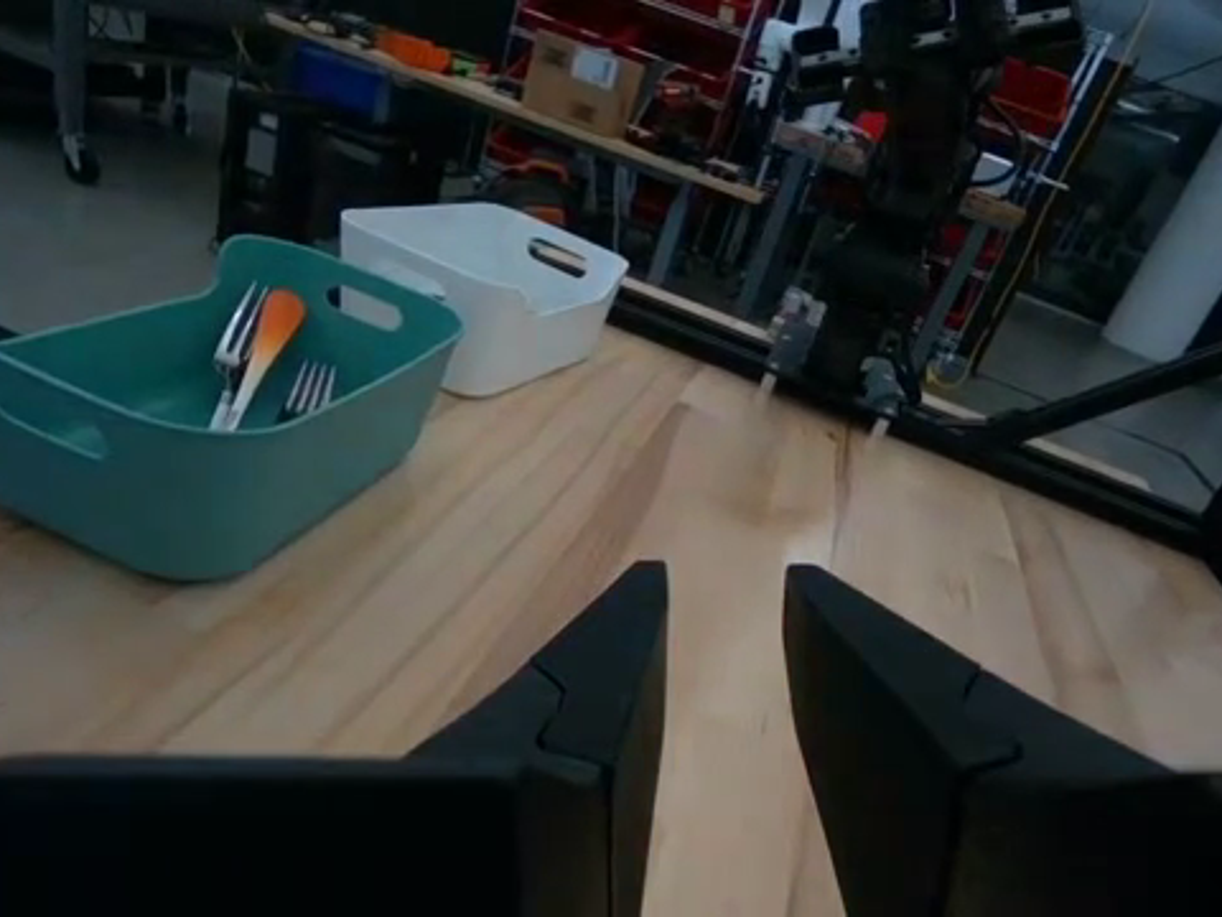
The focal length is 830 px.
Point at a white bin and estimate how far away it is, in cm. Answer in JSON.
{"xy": [487, 289], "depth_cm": 49.9}
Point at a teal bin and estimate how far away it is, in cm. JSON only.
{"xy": [85, 398], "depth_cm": 27.1}
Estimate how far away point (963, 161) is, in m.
0.640
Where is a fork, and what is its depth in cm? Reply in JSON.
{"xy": [316, 373], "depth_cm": 46.8}
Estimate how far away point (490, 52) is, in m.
3.422
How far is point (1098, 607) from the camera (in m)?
0.579
